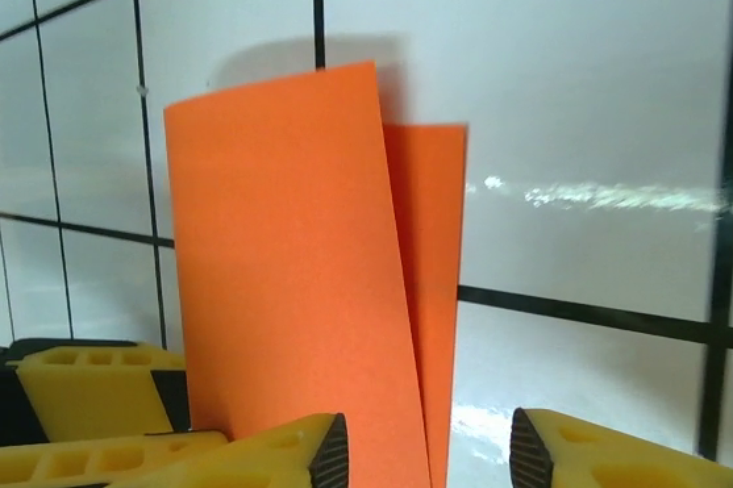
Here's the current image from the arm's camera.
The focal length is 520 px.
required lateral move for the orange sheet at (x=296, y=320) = left
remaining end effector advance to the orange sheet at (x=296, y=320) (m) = 0.051
